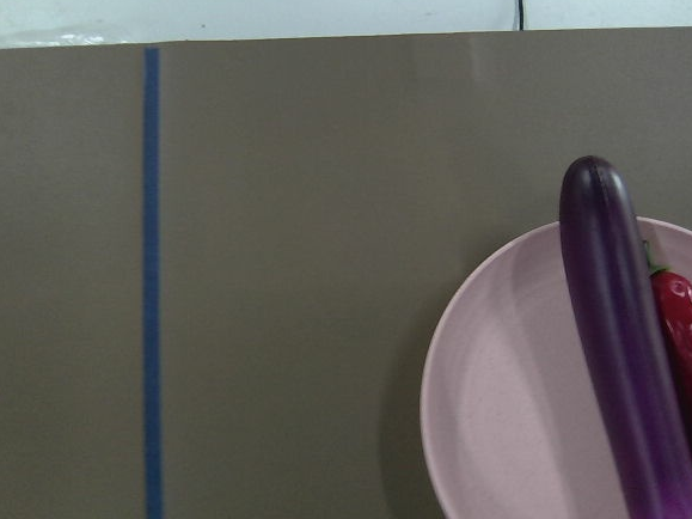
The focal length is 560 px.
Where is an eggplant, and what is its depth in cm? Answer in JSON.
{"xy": [602, 246], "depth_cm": 29.3}
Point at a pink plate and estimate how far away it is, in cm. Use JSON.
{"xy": [518, 447], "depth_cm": 31.6}
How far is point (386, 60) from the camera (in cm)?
36.8
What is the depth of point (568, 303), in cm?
33.3
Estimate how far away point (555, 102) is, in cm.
36.2
